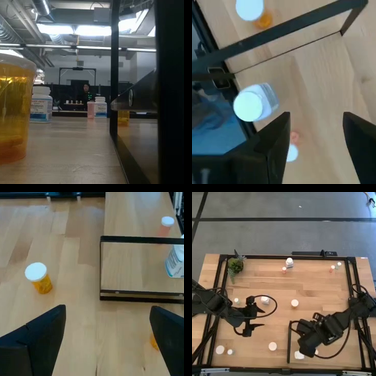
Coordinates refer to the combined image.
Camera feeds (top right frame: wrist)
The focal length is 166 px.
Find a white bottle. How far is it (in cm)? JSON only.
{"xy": [254, 102], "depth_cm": 20.7}
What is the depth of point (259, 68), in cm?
28.7
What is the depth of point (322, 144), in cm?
29.4
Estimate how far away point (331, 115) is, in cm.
28.7
